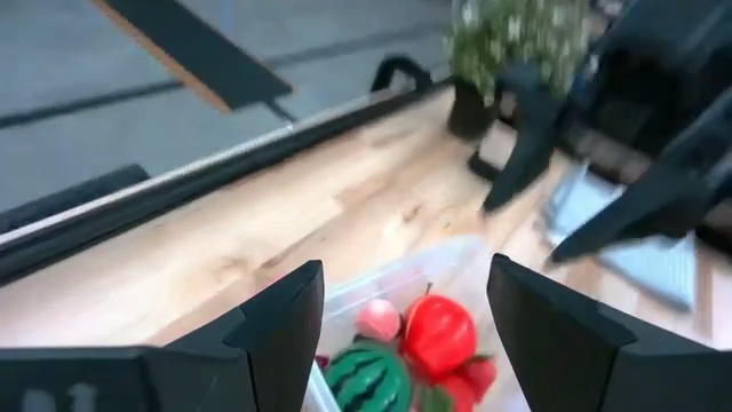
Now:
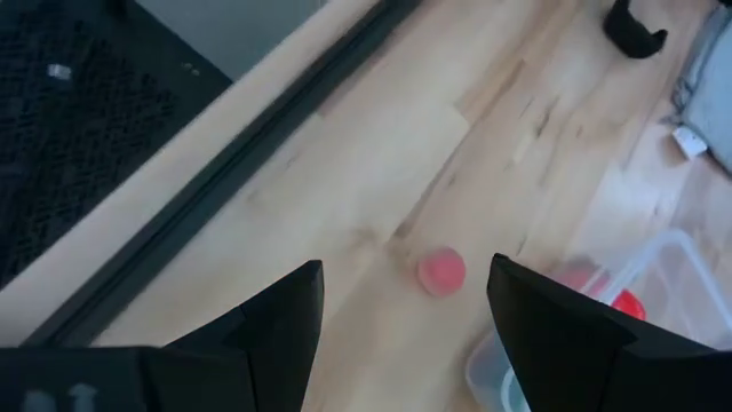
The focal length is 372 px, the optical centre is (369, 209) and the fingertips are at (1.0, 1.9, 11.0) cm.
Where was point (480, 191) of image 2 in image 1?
[347, 249]
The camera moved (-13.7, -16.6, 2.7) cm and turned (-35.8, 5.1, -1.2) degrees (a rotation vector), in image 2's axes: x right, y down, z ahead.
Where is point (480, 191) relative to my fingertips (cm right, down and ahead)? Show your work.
Match in image 1: (347, 249)
Lens distortion: small
Corrected for the turn = (347, 249) rotated by (35.8, -5.1, 1.2) degrees = (308, -5)
Shift in y = -5 − 191 = -196 px
Pixels from centre = -5 − 209 = -214 px
Depth = (focal length × move down − pixels from centre × move ahead) / shift = (372 × (-16.6) − (-214) × 2.7) / (-196) = (-6175.2 − (-577.8)) / (-196) = -5597.4 / (-196) = 28.6 cm
Right of the camera = (x − centre x) × depth / focal length = (480 − 369) × 28.6 / 372 = 8.5 cm
Down from the camera = (y − centre y) × depth / focal length = (191 − 209) × 28.6 / 372 = -1.4 cm
From the fingertips = (right, down, depth) − fingertips = (8.5, -1.4, 28.6) − (1.0, 1.9, 11.0) = (7.5, -3.3, 17.6) cm
Between the fingers? no
